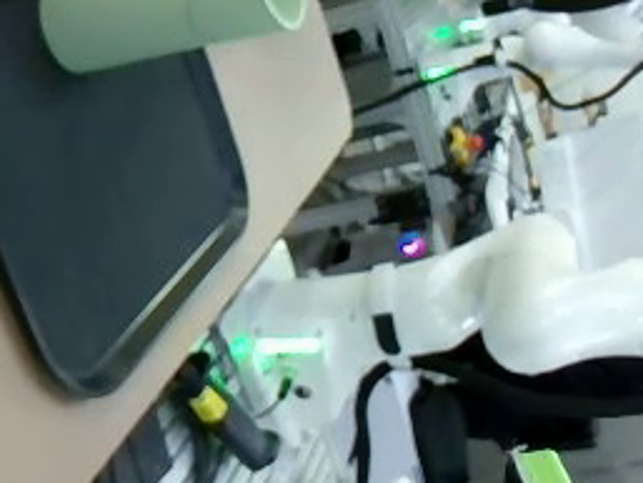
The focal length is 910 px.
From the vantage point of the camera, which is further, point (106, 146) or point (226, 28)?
point (106, 146)

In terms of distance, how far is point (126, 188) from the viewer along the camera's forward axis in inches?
24.87

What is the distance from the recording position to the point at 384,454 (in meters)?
1.362

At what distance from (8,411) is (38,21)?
0.831 ft

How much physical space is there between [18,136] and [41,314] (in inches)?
4.26

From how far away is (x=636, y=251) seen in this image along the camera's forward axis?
241.8 cm

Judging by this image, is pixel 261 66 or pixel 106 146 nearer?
pixel 106 146

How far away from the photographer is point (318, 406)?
1128 mm

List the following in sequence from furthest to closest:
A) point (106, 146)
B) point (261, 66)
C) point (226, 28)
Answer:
point (261, 66)
point (106, 146)
point (226, 28)

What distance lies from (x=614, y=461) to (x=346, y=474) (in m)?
3.045

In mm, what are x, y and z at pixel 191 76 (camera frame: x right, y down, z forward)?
(-109, -140, 759)

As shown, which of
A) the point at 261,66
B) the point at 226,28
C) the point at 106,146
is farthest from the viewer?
the point at 261,66

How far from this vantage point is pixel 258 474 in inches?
42.61

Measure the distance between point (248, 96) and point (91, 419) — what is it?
0.417 meters

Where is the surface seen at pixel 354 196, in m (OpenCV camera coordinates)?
(0.104, -0.140, 2.864)

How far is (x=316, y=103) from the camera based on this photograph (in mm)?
1063

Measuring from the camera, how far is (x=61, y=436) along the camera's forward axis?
519 millimetres

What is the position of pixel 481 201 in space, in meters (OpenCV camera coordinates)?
(0.460, -0.109, 2.589)

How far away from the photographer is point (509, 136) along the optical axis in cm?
292.4

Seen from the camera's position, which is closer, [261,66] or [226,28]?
[226,28]

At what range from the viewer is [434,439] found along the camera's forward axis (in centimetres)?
261.0

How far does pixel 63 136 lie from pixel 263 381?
1.855 ft

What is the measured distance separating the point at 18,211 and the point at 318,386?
64.9cm
